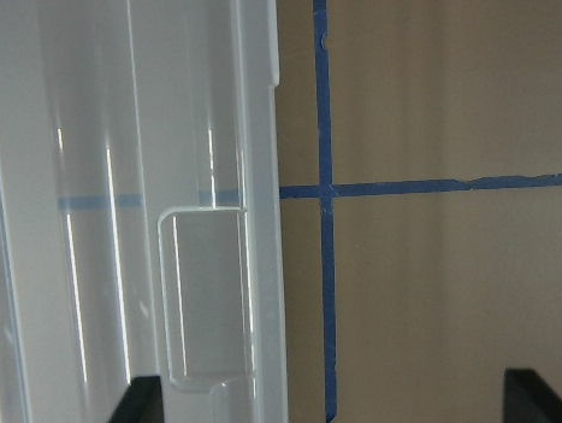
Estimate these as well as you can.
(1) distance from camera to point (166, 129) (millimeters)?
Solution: roughly 421 mm
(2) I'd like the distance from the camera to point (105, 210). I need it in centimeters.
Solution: roughly 43.2 cm
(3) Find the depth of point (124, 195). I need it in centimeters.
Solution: roughly 43.0 cm
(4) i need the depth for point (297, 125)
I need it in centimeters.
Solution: roughly 42.6 cm
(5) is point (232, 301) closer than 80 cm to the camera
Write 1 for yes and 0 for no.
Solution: 1
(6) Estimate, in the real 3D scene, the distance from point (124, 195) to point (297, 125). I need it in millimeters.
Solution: roughly 143 mm
